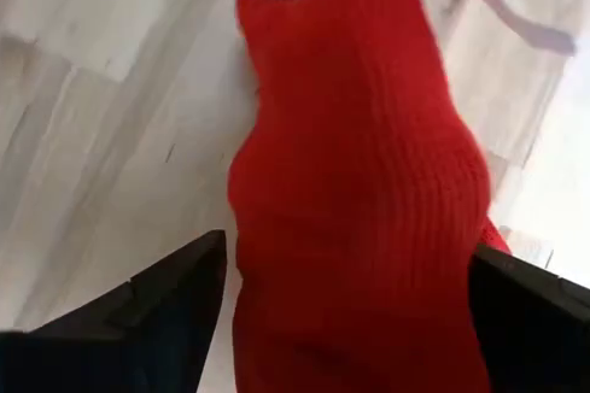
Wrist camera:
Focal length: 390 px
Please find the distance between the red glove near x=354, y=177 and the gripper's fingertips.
0.029m
